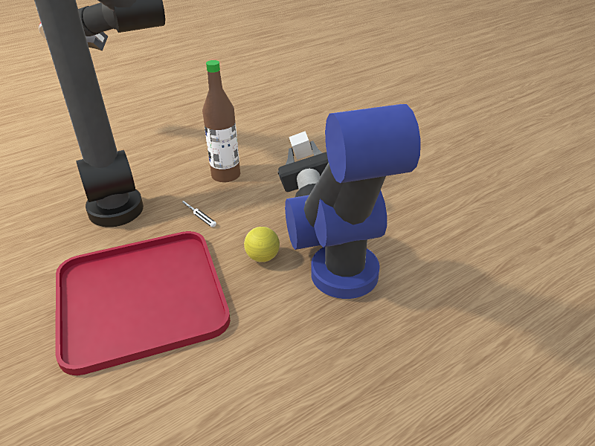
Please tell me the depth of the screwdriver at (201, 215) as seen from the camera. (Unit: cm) 122.8 centimeters
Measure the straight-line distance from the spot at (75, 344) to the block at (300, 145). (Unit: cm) 65.1 centimeters
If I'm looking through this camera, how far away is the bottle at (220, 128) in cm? 126.7 centimeters
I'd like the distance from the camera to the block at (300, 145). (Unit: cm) 126.4 centimeters
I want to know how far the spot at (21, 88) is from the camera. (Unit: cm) 183.9 centimeters
